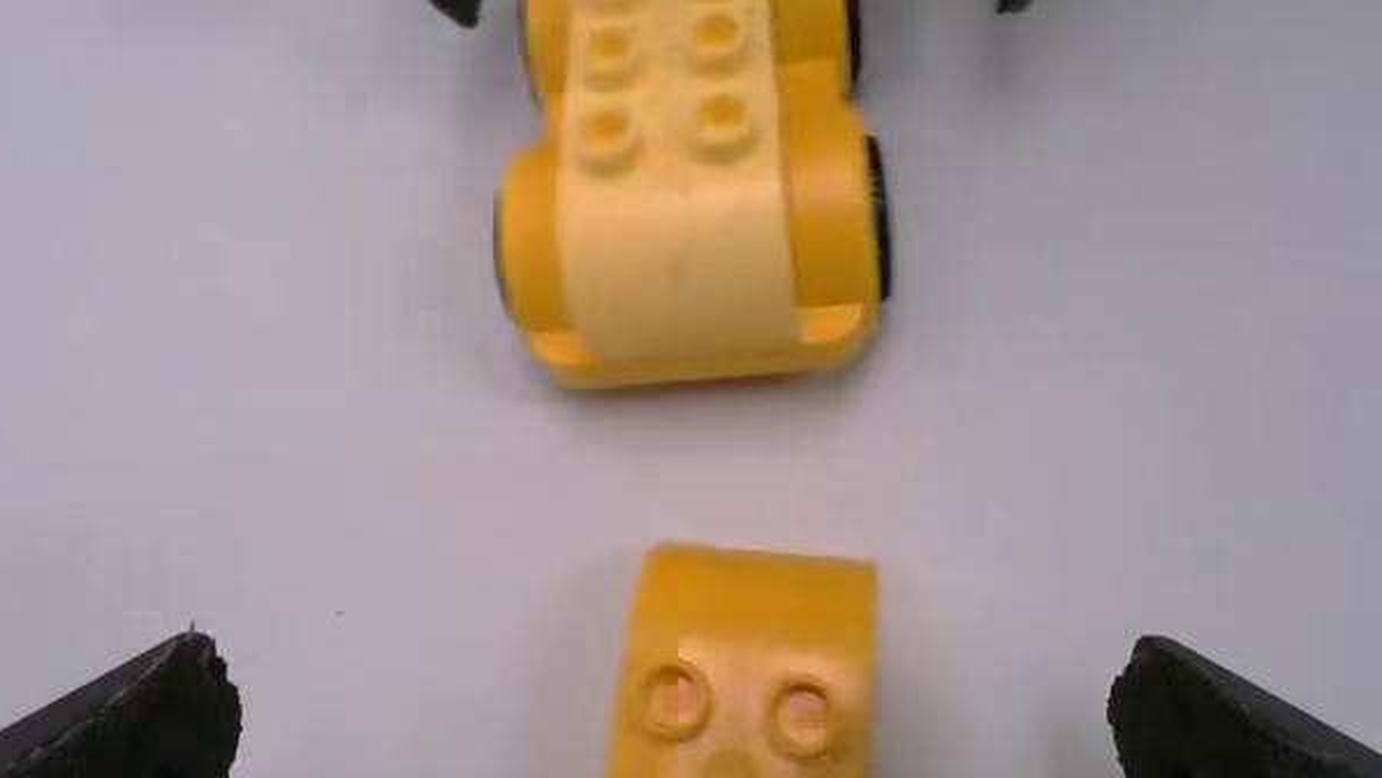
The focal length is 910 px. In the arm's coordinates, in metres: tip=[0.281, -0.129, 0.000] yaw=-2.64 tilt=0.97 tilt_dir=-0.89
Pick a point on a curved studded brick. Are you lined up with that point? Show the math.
Curved studded brick: at (732, 756)
Where the gripper would land if lowered straight down: (699, 707)
Offset right in the picture ≈ 0.004 m
Offset up in the picture ≈ -0.006 m
Picture right, in the arm's axes = (cos(yaw), sin(yaw)) = (cos(-2.64), sin(-2.64)) = (-0.877, -0.481)
Picture up, in the arm's axes = (-sin(yaw), cos(yaw)) = (0.481, -0.877)
Move = offset right · picture right + offset up · picture up = 0.004 · (-0.877, -0.481) + (-0.006) · (0.481, -0.877) = (-0.006, 0.003) m
Goal = tip + move = (0.281, -0.129) + (-0.006, 0.003) = (0.275, -0.126) m
Distance to move = √((-0.006)² + 0.003²) = 0.007 m
Lined up (within 0.02 m)? 0.007 < 0.02, so yes
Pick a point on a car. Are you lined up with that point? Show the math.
Car: at (677, 170)
Where the gripper would land if lowered straight down: (699, 707)
Offset right in the picture ≈ 0.003 m
Offset up in the picture ≈ 0.067 m
Picture right, in the arm's axes = (cos(yaw), sin(yaw)) = (cos(-2.64), sin(-2.64)) = (-0.877, -0.481)
Picture up, in the arm's axes = (-sin(yaw), cos(yaw)) = (0.481, -0.877)
Move = offset right · picture right + offset up · picture up = 0.003 · (-0.877, -0.481) + 0.067 · (0.481, -0.877) = (0.030, -0.060) m
Goal = tip + move = (0.281, -0.129) + (0.030, -0.060) = (0.311, -0.189) m
Distance to move = √(0.030² + (-0.060)²) = 0.067 m
Lined up (within 0.02 m)? 0.067 ≥ 0.02, so no
